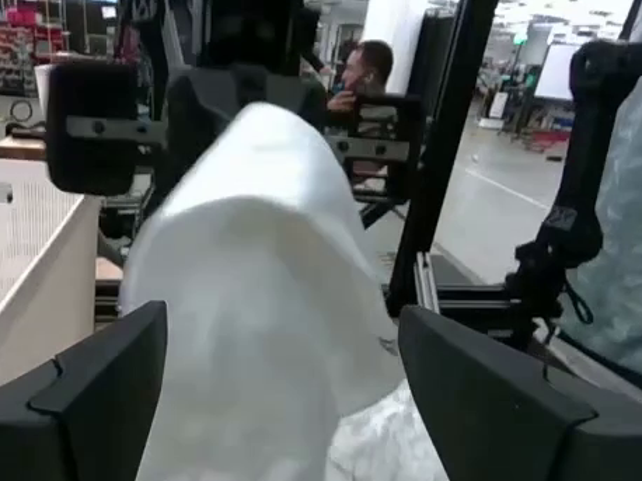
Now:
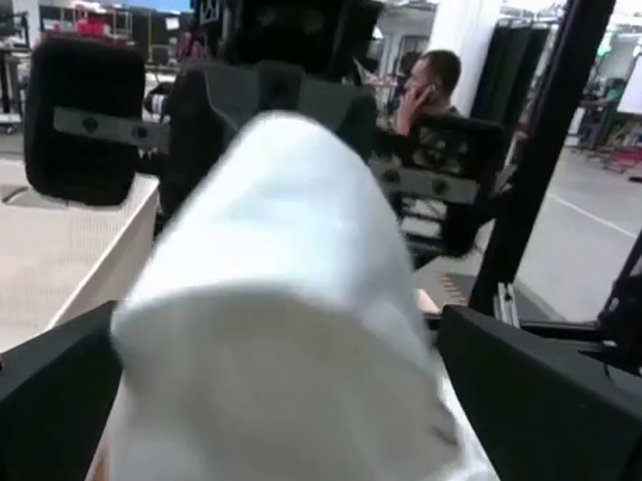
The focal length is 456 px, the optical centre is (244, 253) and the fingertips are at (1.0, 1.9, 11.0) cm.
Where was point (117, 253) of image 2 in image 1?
[58, 245]
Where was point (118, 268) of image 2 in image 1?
[60, 258]
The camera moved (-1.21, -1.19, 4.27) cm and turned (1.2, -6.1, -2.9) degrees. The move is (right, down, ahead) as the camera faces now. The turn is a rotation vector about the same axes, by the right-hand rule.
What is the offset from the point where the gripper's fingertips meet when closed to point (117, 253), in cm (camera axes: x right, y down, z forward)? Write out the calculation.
Same point in image 1: (58, 245)
Lens distortion: small
Without the rotation = (58, 245) rotated by (-1.2, 6.1, 2.9) degrees = (113, 247)
Parallax in y = 247 − 253 = -6 px, too small to triangulate
Estimated depth ≈ 34.4 cm
Right of the camera = (x − centre x) × depth ÷ focal length = (117 − 244) × 34.4 ÷ 456 = -9.6 cm
Down from the camera = (y − centre y) × depth ÷ focal length = (253 − 253) × 34.4 ÷ 456 = 0.0 cm
From the fingertips = (right, down, depth) − fingertips = (-9.6, 0.0, 34.4) − (1.0, 1.9, 11.0) = (-10.6, -1.9, 23.4) cm
Between the fingers? no
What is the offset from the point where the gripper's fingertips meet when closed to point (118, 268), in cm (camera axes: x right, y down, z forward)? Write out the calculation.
Same point in image 1: (60, 258)
Lens distortion: small
Without the rotation = (60, 258) rotated by (-1.2, 6.1, 2.9) degrees = (114, 259)
Parallax in y = 259 − 268 = -9 px, too small to triangulate
Estimated depth ≈ 35.5 cm
Right of the camera = (x − centre x) × depth ÷ focal length = (118 − 244) × 35.5 ÷ 456 = -9.8 cm
Down from the camera = (y − centre y) × depth ÷ focal length = (268 − 253) × 35.5 ÷ 456 = 1.2 cm
From the fingertips = (right, down, depth) − fingertips = (-9.8, 1.2, 35.5) − (1.0, 1.9, 11.0) = (-10.8, -0.7, 24.5) cm
Between the fingers? no
